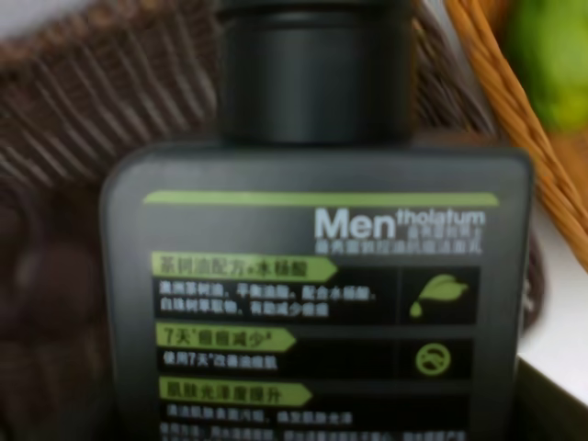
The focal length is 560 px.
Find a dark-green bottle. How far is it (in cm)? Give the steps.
Location: (317, 275)
Opposite edges: (103, 220), (527, 220)
Size in pixels = 527 - 103 = 424 px
Real size: about 5.5 cm
Depth = focal length * real size / size in pixels = 560 * 5.5 / 424 = 7.3 cm
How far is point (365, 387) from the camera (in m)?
0.077
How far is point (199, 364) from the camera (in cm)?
7.7
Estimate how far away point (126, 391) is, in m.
0.080
